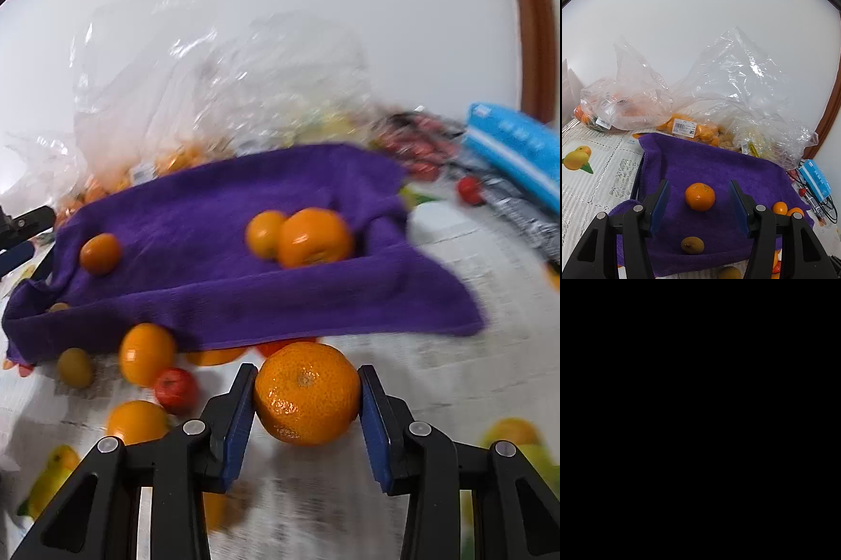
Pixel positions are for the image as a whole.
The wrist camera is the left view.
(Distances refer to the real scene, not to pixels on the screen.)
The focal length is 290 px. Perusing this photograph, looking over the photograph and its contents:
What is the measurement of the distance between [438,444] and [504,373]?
90 mm

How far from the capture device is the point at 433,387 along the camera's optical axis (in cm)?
12.0

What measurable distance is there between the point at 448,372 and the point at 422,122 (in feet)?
1.024

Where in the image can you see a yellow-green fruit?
(75, 367)

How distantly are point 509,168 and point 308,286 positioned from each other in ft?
0.848

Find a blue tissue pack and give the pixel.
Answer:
(536, 156)

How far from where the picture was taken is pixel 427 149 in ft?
0.843

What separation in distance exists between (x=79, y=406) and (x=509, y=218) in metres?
0.356

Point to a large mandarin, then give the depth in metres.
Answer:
(307, 393), 0.091 metres

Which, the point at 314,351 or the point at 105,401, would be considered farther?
the point at 105,401

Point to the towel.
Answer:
(225,279)

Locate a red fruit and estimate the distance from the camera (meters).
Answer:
[176,390], 0.129 meters

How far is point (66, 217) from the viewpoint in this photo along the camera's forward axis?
36.1 cm

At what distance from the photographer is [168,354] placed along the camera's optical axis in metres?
0.147

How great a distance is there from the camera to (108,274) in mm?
242

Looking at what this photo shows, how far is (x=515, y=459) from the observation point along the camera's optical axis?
0.155 ft

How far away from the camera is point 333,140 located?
283mm

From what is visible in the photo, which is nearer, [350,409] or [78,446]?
[350,409]

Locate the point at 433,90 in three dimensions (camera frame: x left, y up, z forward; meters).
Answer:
(-0.246, 0.326, 0.368)

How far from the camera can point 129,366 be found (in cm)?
13.9

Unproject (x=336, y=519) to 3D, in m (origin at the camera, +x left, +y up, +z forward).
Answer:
(-0.020, -0.095, 0.087)

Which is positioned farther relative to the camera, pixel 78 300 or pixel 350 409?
pixel 78 300
